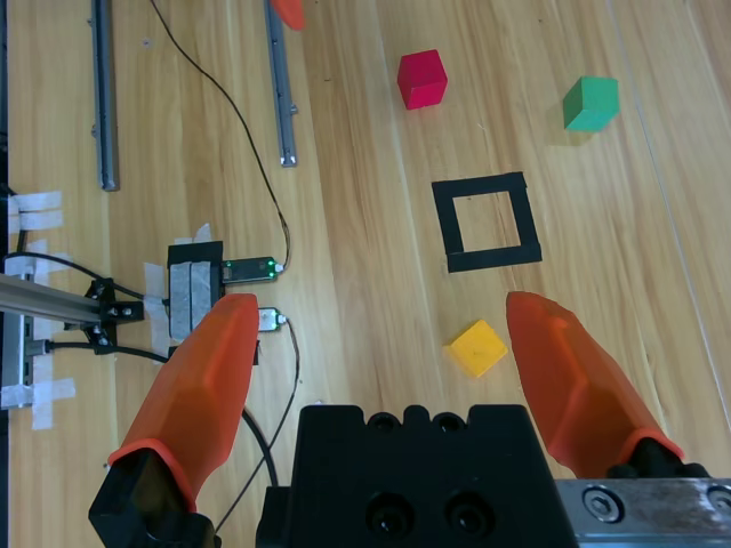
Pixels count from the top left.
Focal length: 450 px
Suppose the yellow block at (478, 348) is pushed on its right side, camera view. Does it slide toward the green cube at (592, 99)? No
Would a negative result for the width of the green cube at (592, 99) minus the width of the black tape square indicate a calculation mistake? No
If objects are stored in an array ordered by image column, with index 0 at the left, which gets the last index: the green cube at (592, 99) or the red cube at (423, 77)? The green cube
If a gripper carried one of them right in front of its camera, which would leave less of the scene visible, the yellow block at (478, 348) or the black tape square? The black tape square
Suppose a camera move to centre the black tape square is too small. Which side of centre will the black tape square still be on, right or left? Right
Using screen coordinates where y increases downward, is the dy needed to move a cursor from the black tape square to the yellow block at (478, 348) negative or positive? Positive
